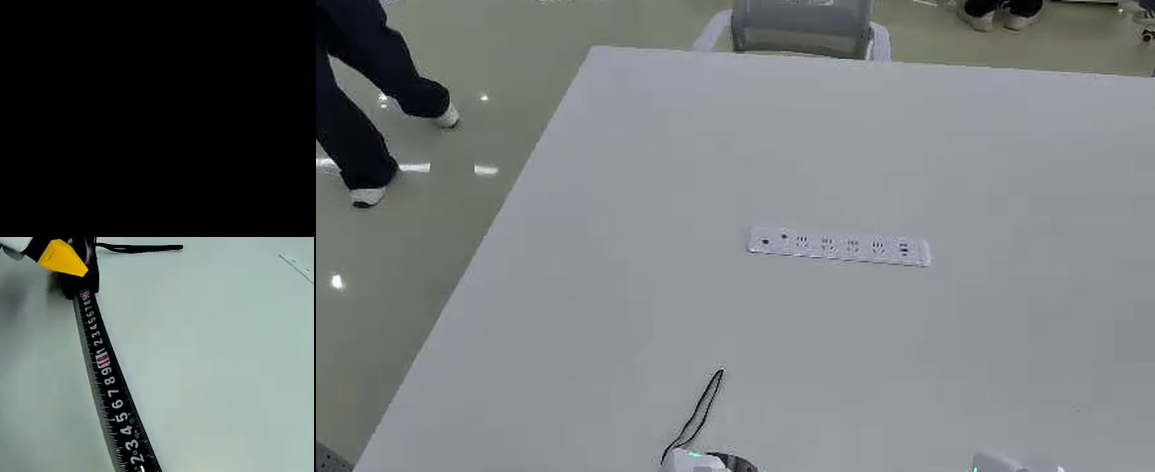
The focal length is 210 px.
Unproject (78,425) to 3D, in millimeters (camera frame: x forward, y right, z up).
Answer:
(136, -56, -50)

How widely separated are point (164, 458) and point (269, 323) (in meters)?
0.18

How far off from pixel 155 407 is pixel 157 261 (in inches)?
8.32

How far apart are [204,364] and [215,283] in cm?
13.0

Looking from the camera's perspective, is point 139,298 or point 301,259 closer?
point 139,298

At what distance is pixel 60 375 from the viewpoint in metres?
0.16

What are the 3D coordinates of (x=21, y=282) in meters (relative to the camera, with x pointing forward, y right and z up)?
(0.255, -0.199, 0.116)

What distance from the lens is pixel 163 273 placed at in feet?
0.83

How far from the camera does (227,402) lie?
5.97 inches

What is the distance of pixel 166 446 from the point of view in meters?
0.13

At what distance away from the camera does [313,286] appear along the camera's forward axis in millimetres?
289

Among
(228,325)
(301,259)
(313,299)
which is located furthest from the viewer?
(301,259)

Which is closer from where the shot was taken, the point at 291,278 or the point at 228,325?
the point at 228,325

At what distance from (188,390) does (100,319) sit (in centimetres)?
10.0

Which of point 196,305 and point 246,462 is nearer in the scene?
point 246,462

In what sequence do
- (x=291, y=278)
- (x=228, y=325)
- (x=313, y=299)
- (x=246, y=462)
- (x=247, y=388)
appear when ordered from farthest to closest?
(x=291, y=278), (x=313, y=299), (x=228, y=325), (x=247, y=388), (x=246, y=462)

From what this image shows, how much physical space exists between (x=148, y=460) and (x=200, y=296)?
18.2 centimetres

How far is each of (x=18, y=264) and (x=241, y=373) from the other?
0.39 meters

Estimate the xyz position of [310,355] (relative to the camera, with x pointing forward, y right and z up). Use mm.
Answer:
(188, 169, 5)

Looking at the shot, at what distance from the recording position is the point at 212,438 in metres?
0.13

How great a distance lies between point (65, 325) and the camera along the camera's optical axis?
0.20 meters

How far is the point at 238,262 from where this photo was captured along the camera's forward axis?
0.963 ft

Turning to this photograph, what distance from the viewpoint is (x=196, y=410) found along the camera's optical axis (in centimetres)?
14.7
